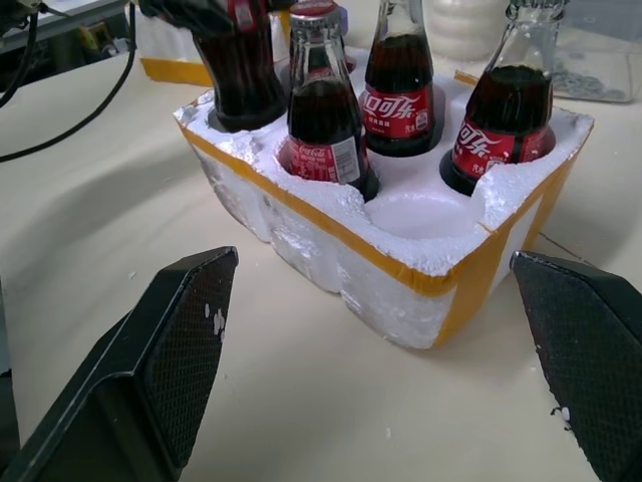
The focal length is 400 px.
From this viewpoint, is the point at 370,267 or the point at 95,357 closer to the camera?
the point at 95,357

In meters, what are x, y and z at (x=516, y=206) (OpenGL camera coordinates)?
(0.103, 0.018, -0.203)

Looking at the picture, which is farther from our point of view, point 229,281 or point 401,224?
point 401,224

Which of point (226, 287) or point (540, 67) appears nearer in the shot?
point (226, 287)

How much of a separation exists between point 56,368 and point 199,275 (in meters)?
0.287

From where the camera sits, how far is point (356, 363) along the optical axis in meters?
0.265

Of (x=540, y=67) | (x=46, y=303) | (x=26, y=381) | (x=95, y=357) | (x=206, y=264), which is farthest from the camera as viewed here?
(x=46, y=303)

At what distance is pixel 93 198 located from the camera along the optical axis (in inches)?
16.81

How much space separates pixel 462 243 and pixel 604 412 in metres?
0.128

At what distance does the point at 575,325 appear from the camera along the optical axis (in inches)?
2.94

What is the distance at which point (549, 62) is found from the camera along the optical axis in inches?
8.26

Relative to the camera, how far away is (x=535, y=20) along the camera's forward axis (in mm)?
195

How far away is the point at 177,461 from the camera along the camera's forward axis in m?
0.066

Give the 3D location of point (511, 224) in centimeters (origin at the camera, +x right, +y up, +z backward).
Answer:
(10.3, 0.9, -20.9)

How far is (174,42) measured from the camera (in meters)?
0.551

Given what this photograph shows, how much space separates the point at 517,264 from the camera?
0.328 feet

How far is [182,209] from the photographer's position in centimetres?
39.6

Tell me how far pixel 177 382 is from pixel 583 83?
56.3 cm

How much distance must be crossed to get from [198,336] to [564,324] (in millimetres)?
72

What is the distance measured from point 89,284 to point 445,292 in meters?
0.302

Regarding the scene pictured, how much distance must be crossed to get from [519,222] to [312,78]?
0.142 meters

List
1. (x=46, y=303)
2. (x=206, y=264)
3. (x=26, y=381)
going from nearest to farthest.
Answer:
(x=206, y=264), (x=26, y=381), (x=46, y=303)

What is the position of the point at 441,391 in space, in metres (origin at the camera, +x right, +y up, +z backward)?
(0.079, -0.094, -0.247)
